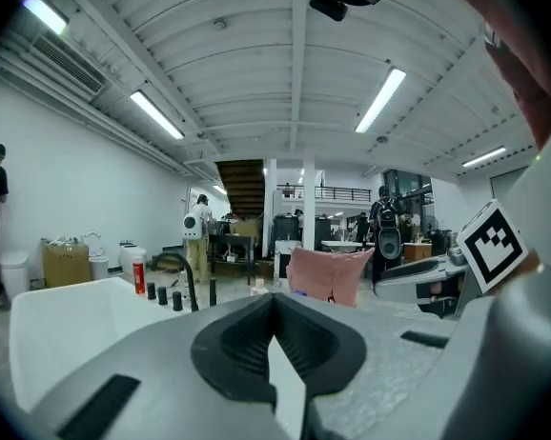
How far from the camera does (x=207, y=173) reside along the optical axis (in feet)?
13.71

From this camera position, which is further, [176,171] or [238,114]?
[176,171]

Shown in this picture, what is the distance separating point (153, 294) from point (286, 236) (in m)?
2.73

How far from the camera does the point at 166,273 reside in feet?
8.05

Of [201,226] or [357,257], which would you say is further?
[201,226]

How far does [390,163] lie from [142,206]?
6032mm

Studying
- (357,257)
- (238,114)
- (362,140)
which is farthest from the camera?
(362,140)

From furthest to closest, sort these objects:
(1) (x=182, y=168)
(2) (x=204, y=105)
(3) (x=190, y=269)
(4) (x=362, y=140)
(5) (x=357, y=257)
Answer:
(1) (x=182, y=168) → (4) (x=362, y=140) → (2) (x=204, y=105) → (5) (x=357, y=257) → (3) (x=190, y=269)

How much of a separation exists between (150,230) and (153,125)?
97.66 inches

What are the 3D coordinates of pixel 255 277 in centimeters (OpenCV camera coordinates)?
(-41.7, 119.0, 282.0)

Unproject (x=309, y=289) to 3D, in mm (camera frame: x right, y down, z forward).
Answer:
(253, 512, 994)

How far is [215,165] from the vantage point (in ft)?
11.75

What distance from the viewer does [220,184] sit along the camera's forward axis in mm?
5108

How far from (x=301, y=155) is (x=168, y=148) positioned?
10.823 ft

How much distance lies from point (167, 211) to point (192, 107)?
2961 millimetres

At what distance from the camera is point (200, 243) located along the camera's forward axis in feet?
7.33

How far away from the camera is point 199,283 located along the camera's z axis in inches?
88.19

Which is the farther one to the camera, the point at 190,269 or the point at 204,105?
the point at 204,105

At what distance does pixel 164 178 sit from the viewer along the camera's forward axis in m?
3.31

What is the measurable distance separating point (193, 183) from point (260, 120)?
353.4cm

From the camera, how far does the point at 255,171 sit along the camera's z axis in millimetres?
3847

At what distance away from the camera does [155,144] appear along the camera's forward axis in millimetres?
2613

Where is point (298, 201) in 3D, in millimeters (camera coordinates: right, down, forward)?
(1402, -1117, 8530)
